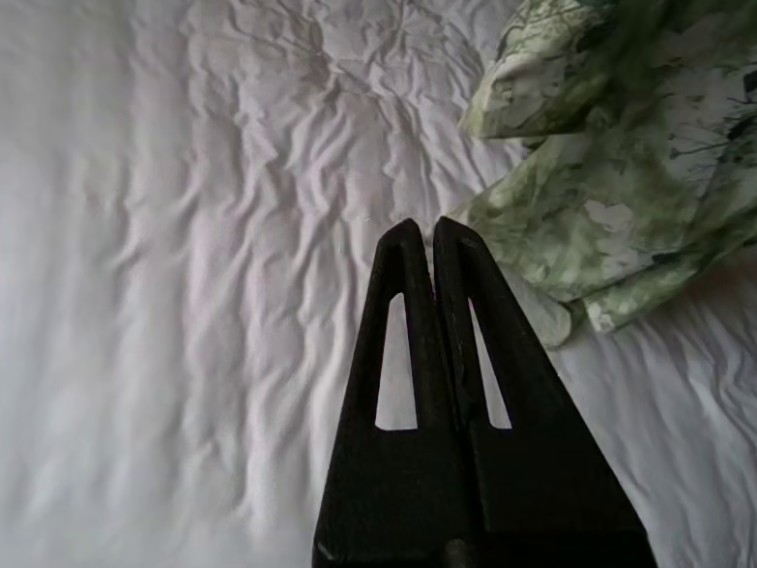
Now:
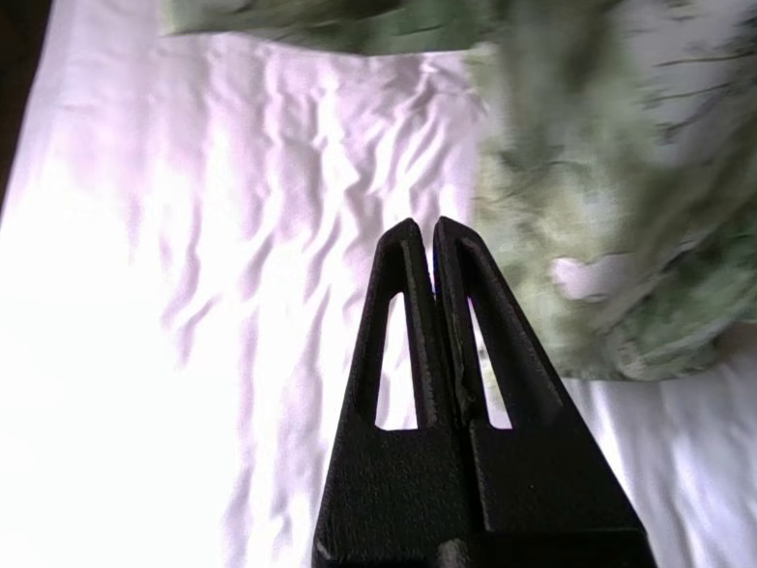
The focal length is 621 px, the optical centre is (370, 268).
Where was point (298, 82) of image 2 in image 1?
[221, 62]
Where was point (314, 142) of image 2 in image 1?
[236, 118]
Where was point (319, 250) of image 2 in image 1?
[242, 214]
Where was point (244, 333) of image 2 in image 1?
[173, 282]
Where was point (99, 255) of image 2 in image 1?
[23, 199]
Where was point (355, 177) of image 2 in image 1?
[273, 154]
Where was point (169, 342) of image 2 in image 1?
[100, 285]
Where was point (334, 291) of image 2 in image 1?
[255, 249]
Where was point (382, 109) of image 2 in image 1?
[298, 98]
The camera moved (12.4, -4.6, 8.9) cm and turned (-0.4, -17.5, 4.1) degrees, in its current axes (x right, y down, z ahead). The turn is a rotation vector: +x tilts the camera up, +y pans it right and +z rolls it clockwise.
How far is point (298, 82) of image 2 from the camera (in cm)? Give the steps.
Match in image 1: (221, 62)
Lens distortion: small
Corrected for the turn = (221, 62) rotated by (0.4, 17.5, -4.1) degrees = (399, 67)
Disparity in x = 399 - 298 = 101 px
Pixels from centre = 399 - 370 = 29 px
Depth = (focal length * move right - pixels from centre * move ahead) / disparity = (621 * 12.4 - 29 * 8.9) / 101 = (7700.4 - 258.1) / 101 = 7442.3 / 101 = 73.7 cm
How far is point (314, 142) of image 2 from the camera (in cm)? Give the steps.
Match in image 1: (236, 118)
Lens distortion: small
Corrected for the turn = (236, 118) rotated by (0.4, 17.5, -4.1) degrees = (417, 120)
Disparity in x = 417 - 314 = 103 px
Pixels from centre = 417 - 370 = 47 px
Depth = (focal length * move right - pixels from centre * move ahead) / disparity = (621 * 12.4 - 47 * 8.9) / 103 = (7700.4 - 418.3) / 103 = 7282.1 / 103 = 70.7 cm
